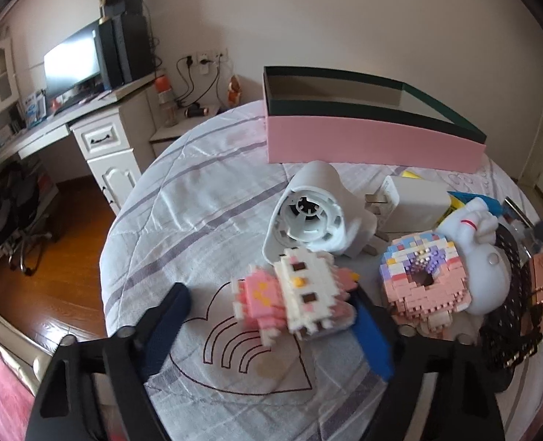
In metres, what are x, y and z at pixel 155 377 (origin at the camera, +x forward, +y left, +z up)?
(0.075, 0.052, -0.072)

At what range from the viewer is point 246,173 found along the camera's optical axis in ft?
0.589

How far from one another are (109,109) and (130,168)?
0.940 feet

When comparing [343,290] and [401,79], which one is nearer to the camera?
[343,290]

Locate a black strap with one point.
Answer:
(508, 313)

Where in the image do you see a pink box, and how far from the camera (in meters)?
(372, 141), 0.174 meters

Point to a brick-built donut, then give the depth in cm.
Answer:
(423, 277), 9.8 cm

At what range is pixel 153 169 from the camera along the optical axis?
0.636 feet

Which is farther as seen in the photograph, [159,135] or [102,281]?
[159,135]

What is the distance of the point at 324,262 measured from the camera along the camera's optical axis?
0.094 metres

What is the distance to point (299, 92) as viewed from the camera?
33.8cm

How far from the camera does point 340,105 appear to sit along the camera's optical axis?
0.155m

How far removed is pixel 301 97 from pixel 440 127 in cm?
24.1

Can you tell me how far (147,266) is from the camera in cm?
11.7

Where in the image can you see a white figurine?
(486, 262)

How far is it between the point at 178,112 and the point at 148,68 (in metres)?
0.315

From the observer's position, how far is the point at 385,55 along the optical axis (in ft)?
3.019

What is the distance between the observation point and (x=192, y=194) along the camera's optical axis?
0.525ft

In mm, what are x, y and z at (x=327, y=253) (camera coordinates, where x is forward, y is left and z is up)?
(99, -25, -15)

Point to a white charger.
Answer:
[412, 199]

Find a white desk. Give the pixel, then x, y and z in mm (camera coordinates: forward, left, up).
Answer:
[100, 137], at (683, 694, 345)

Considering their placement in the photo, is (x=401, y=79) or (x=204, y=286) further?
(x=401, y=79)

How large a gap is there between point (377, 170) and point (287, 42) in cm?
113.4
